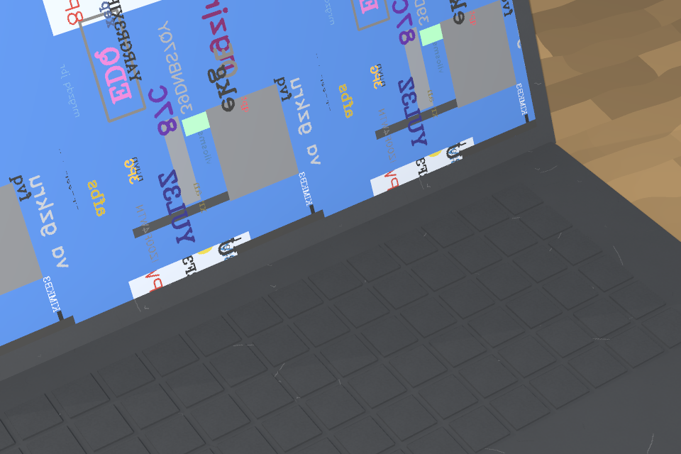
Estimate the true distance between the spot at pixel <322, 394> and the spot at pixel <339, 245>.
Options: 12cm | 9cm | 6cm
9cm
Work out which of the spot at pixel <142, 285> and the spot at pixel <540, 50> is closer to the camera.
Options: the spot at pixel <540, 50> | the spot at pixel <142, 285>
the spot at pixel <142, 285>
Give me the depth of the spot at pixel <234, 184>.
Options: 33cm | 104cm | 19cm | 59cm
59cm
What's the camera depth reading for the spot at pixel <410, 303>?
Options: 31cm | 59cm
59cm
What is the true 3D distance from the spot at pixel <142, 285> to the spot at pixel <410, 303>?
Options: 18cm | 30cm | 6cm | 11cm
11cm
